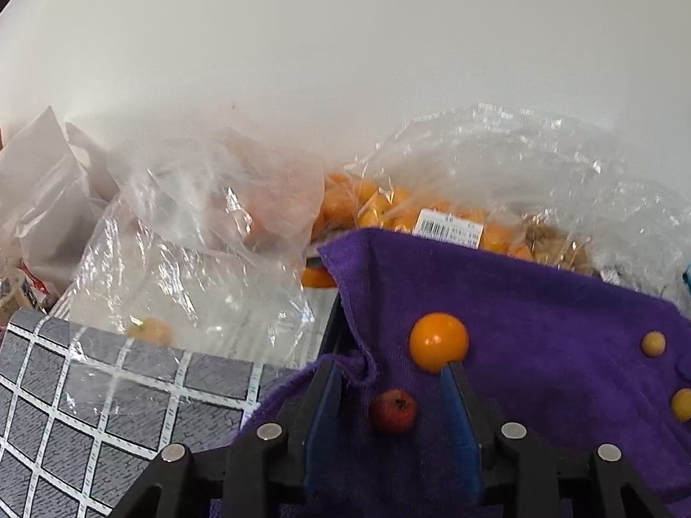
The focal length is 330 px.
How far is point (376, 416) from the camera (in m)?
0.143
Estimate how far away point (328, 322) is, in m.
0.165
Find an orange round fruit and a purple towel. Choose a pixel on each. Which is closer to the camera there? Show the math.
Orange round fruit: at (439, 339), depth ≈ 17.2 cm
Purple towel: at (554, 352), depth ≈ 21.8 cm
Compare the depths: 17.2 < 21.8
Closer to the camera: orange round fruit
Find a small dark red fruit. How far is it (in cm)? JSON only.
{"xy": [391, 409], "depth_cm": 14.4}
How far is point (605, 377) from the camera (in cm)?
20.4
